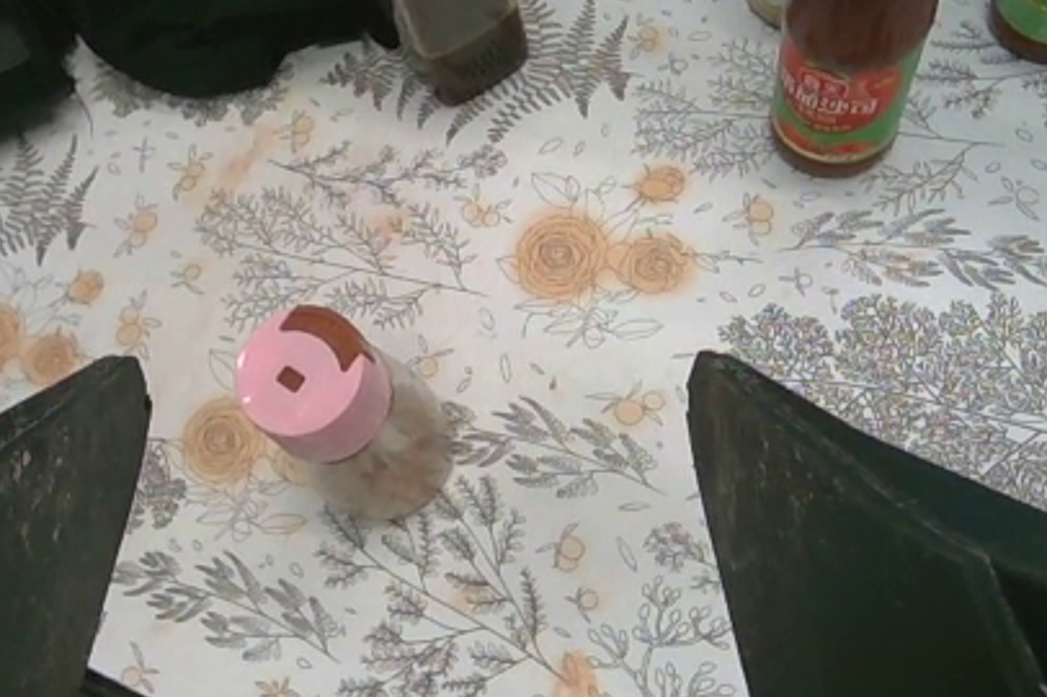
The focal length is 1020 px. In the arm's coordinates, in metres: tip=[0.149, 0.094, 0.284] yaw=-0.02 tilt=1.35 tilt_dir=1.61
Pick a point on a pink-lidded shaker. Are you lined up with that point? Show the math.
Pink-lidded shaker: pixel (346, 409)
Going straight down, the gripper lands at: (596, 612)
Gap right in the picture ≈ -0.068 m
Gap up in the picture ≈ 0.053 m
Picture right, in the arm's axes = (cos(yaw), sin(yaw)) = (cos(-0.02), sin(-0.02)) = (1.000, -0.020)
Picture up, in the arm's axes = (-sin(yaw), cos(yaw)) = (0.020, 1.000)
Move = gap right · picture right + gap up · picture up = -0.068 · (1.000, -0.020) + 0.053 · (0.020, 1.000) = (-0.067, 0.054) m
Goal = tip + move = (0.149, 0.094) + (-0.067, 0.054) = (0.082, 0.148) m
Length of the move = √((-0.067)² + 0.054²) = 0.086 m
Lined up (within 0.02 m)? 0.086 ≥ 0.02, so no
